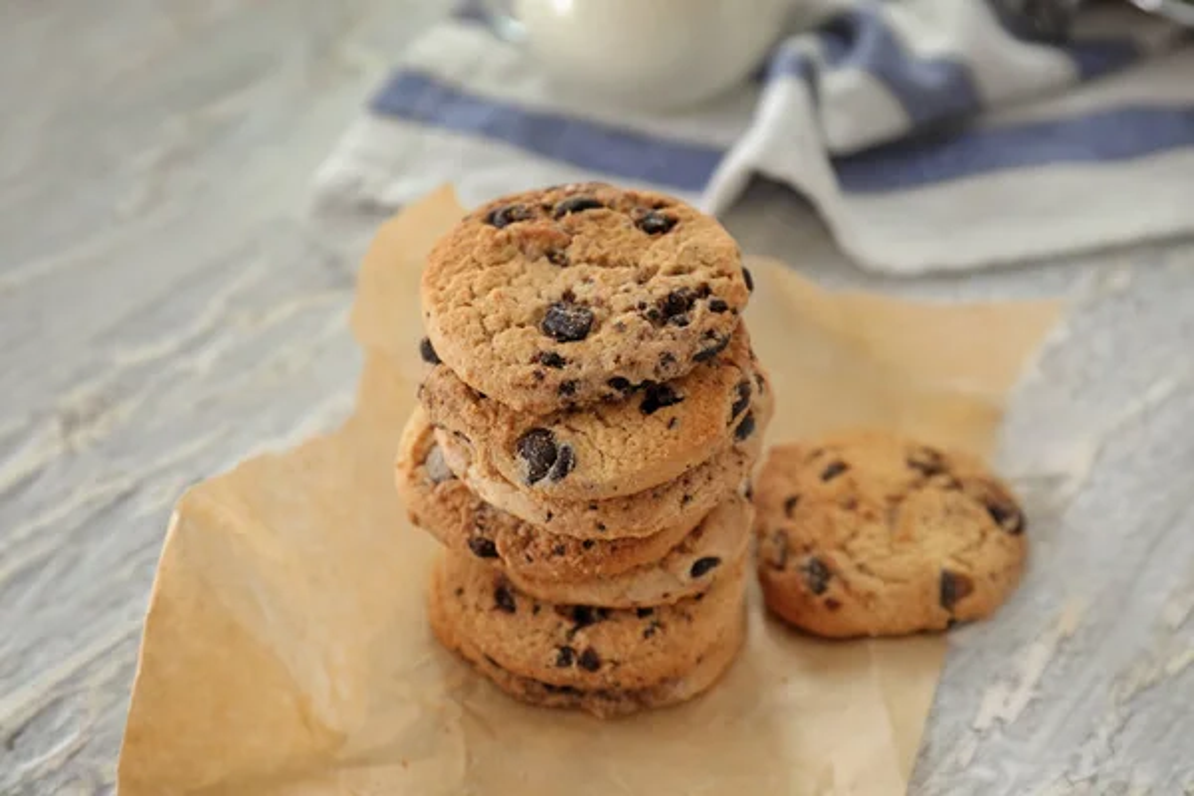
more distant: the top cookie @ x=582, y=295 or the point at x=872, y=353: the point at x=872, y=353
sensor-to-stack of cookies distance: 0.395 m
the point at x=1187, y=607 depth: 0.456 m
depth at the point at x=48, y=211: 0.588 m
